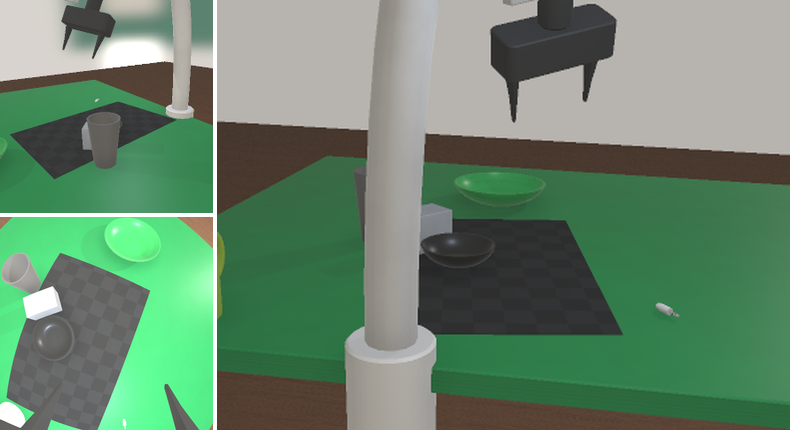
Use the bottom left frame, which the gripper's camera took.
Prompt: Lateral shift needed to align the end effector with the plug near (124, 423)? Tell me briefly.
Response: 1.1 cm to the right, approximately.

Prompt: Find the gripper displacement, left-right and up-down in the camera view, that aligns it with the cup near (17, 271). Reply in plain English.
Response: Needs 23.1 cm to the left and 14.1 cm up to point at the cup near (17, 271).

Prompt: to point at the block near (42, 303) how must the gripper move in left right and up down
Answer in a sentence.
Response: Move 15.6 cm to the left and 6.0 cm up to align with the block near (42, 303).

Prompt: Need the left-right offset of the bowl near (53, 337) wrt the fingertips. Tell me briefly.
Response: 15.4 cm to the left, more or less.

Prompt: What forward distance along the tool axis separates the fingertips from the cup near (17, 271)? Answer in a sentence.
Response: The cup near (17, 271) is 17.1 cm ahead.

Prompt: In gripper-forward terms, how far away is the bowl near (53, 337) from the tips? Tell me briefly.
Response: About 18.1 cm.

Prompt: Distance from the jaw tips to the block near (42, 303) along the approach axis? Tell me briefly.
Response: Approx. 15.7 cm.

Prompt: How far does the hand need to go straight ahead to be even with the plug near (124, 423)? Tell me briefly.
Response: Around 12.5 cm forward.

